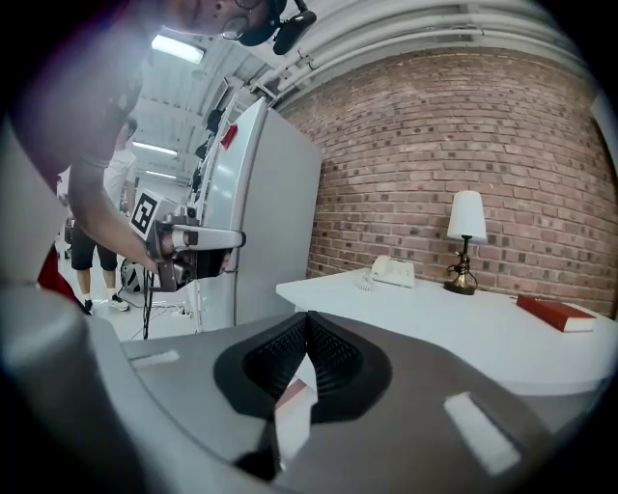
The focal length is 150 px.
camera proximity point (278, 115) vs the phone at pixel (392, 273): the phone at pixel (392, 273)
more distant of point (346, 202) / point (219, 281): point (346, 202)
nearer the camera, point (331, 148) or point (247, 117): point (247, 117)
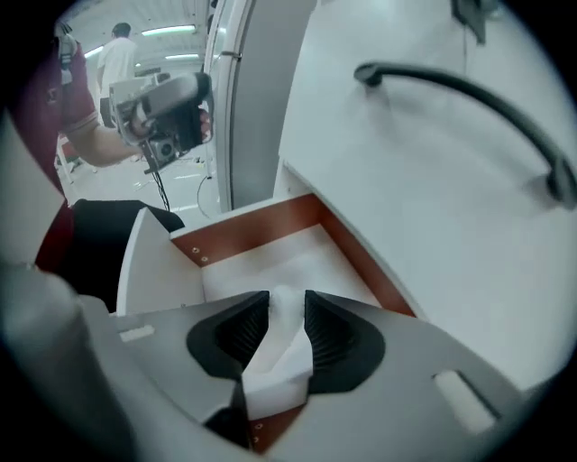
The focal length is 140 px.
camera proximity point (296, 192) vs point (209, 183): point (296, 192)
more distant of point (166, 181) / point (241, 170): point (166, 181)
